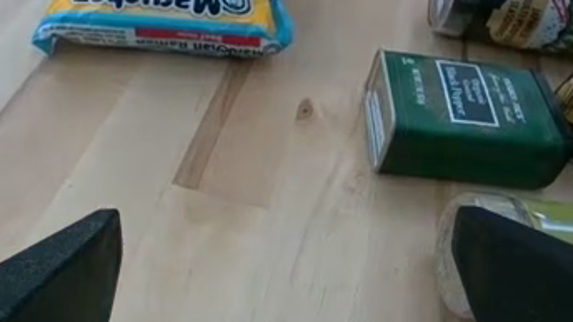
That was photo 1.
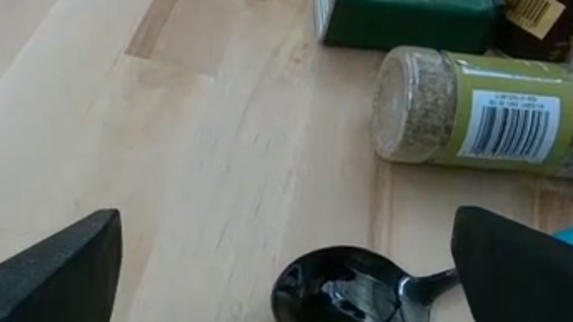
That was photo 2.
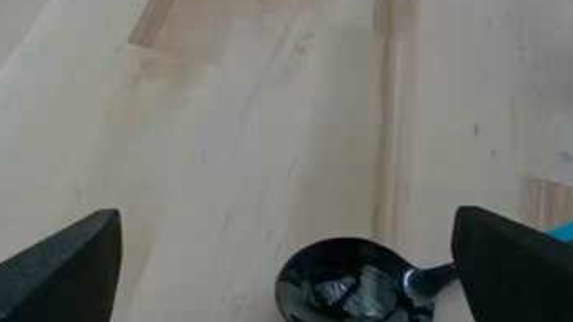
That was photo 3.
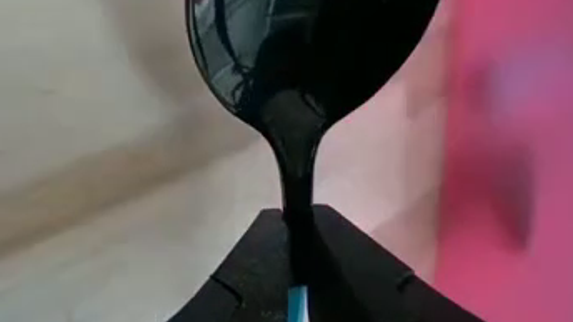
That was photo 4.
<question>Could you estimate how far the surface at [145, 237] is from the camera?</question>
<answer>~98 mm</answer>
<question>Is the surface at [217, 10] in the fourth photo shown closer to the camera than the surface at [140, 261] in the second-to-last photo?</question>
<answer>Yes</answer>
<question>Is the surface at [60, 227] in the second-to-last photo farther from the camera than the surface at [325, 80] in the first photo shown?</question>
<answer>No</answer>
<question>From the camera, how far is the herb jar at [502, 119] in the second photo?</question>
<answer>~201 mm</answer>
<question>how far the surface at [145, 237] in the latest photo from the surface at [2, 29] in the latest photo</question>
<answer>~45 mm</answer>
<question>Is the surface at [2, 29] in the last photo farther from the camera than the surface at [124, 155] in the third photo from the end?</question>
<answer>No</answer>
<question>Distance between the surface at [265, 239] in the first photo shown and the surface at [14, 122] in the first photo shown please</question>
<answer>~132 mm</answer>
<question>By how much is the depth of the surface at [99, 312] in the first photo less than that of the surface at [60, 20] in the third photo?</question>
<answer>144 mm</answer>
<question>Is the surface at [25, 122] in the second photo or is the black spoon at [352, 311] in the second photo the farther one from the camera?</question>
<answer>The surface at [25, 122] in the second photo</answer>
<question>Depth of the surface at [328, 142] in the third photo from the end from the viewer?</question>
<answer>~230 mm</answer>
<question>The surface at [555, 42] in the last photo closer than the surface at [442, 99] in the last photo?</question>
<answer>Yes</answer>
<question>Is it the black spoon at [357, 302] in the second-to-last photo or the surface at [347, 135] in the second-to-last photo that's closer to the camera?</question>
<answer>The black spoon at [357, 302] in the second-to-last photo</answer>
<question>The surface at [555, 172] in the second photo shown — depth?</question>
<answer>~221 mm</answer>
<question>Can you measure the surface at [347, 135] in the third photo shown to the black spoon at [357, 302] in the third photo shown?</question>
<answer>~85 mm</answer>
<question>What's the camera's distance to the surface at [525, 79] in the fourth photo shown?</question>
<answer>~156 mm</answer>
